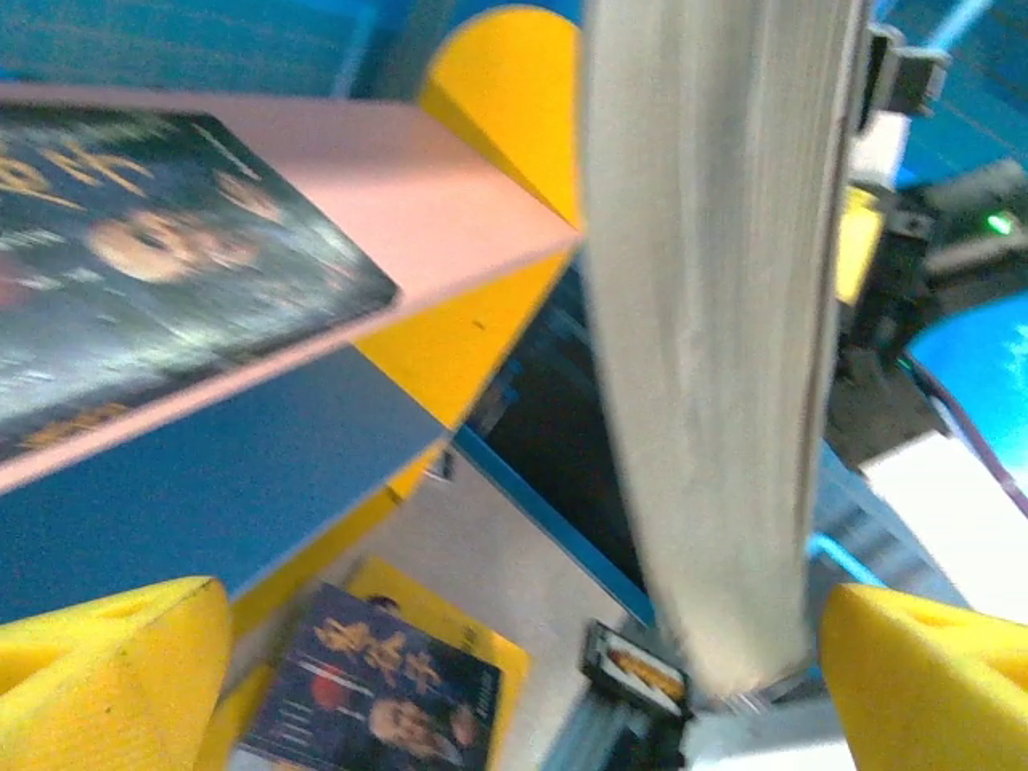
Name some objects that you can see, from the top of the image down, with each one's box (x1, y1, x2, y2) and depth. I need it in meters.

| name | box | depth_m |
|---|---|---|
| dark illustrated book | [0, 104, 397, 461] | 0.238 |
| dark illustrated book | [243, 585, 501, 771] | 0.554 |

